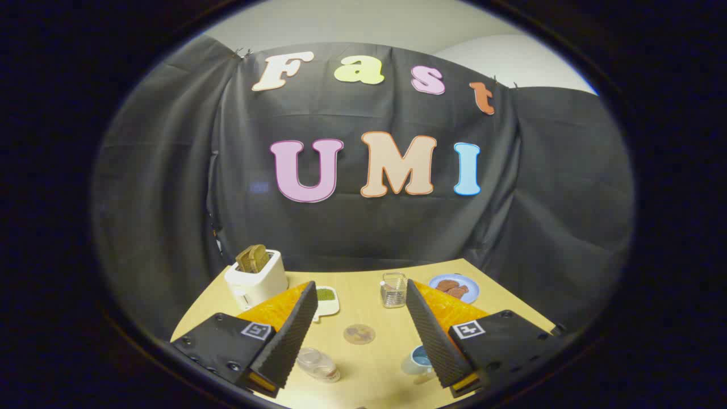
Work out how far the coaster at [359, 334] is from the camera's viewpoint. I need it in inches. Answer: Maybe 14.9 inches.
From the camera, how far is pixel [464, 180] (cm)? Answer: About 83.4 centimeters.
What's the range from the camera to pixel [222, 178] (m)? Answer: It's roughly 0.628 meters from the lens.
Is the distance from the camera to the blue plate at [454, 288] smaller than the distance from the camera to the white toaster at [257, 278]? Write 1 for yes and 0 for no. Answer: 0
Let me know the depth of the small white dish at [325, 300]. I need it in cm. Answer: The depth is 49.9 centimeters.
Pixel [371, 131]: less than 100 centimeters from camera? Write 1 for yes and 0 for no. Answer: 1
